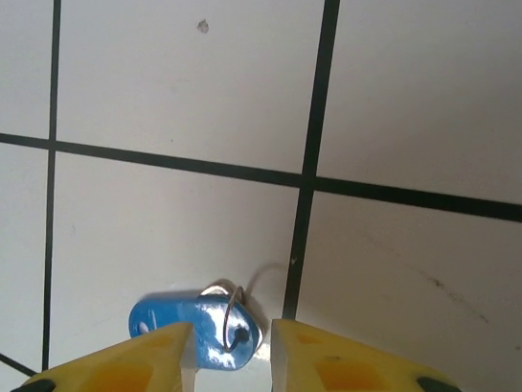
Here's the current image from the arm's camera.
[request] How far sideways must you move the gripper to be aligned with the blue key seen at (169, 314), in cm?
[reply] 2.0 cm to the left
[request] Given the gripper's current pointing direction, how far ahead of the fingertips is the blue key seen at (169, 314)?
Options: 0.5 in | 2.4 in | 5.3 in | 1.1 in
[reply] 1.1 in
